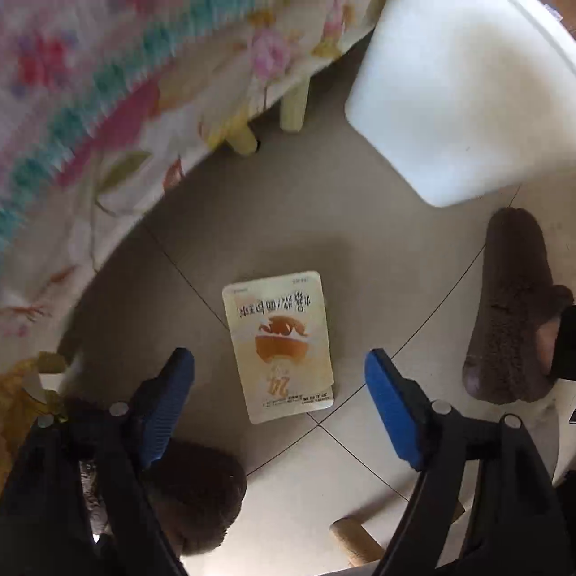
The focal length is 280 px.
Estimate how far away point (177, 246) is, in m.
0.243
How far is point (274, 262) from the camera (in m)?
0.250
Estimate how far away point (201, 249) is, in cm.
24.5
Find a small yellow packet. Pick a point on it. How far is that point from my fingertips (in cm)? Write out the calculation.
Where the fingertips would meet: at (278, 353), depth ≈ 13.1 cm
Small yellow packet: at (276, 316), depth ≈ 24.9 cm
Forward = object depth - fingertip depth = 24.9 - 13.1 = 11.8 cm
Right of the fingertips ≈ -0.2 cm
Down from the fingertips ≈ -0.3 cm
Distance = sqrt(forward^2 + right^2 + down^2) = sqrt(11.8^2 + (-0.2)^2 + (-0.3)^2) = 11.8 cm
